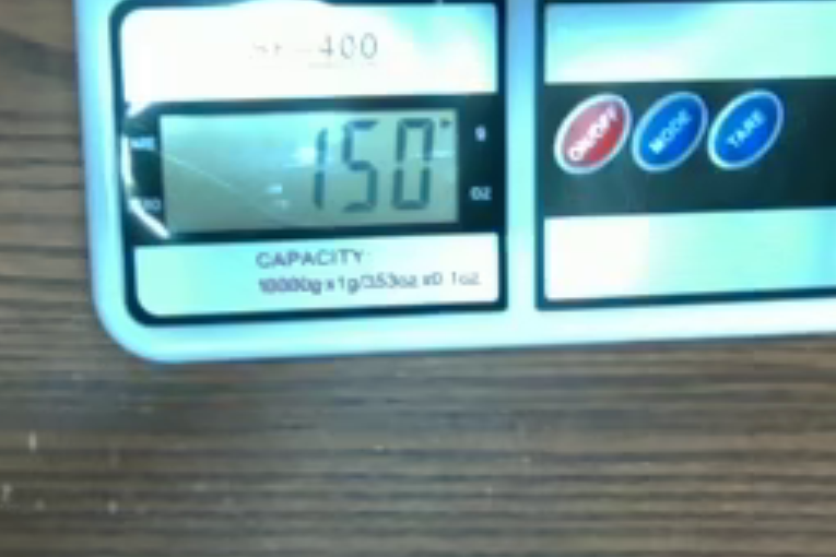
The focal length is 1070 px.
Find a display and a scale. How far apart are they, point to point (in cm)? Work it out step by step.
Display: pixel (263, 172), depth ≈ 18.6 cm
Scale: pixel (499, 96), depth ≈ 18.7 cm
Gap in the image plane ≈ 4.4 cm
Depth gap = 18.7 − 18.6 = 0.1 cm
Straight-line distance = √(gap in the image plane² + depth gap²) = √(4.4² + 0.1²) = 4.4 cm
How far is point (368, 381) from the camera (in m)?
0.208
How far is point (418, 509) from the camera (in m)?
0.210
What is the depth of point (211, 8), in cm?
18.0
